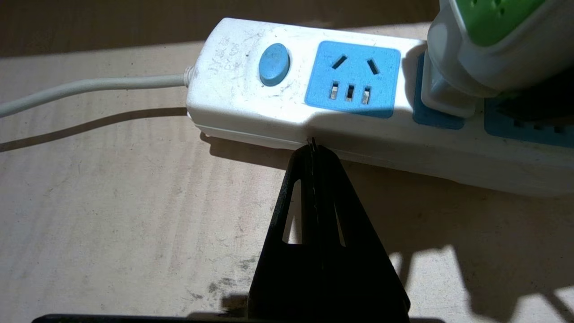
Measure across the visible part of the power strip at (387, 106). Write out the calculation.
Real size ~ 5.4 cm
Edges: (376, 165), (400, 38)
Size in the image = sqrt((400 - 376)**2 + (165 - 38)**2) = 129 px
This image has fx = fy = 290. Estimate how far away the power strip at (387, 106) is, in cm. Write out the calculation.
Distance = focal length * real size / size in the image = 290 * 5.4 / 129 = 12.1 cm
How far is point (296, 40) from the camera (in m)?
0.128
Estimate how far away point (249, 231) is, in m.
0.143
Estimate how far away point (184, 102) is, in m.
0.177
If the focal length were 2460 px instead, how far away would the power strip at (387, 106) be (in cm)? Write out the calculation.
Distance = focal length * real size / size in the image = 2460 * 5.4 / 129 = 103.0 cm
